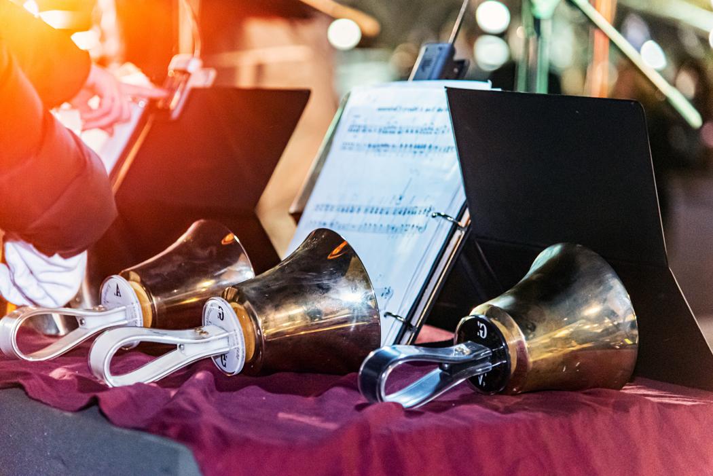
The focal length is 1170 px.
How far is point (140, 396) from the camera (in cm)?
79.6
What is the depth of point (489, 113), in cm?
93.9
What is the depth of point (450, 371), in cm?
80.9
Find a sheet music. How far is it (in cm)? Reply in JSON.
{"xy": [390, 188], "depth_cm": 109.3}
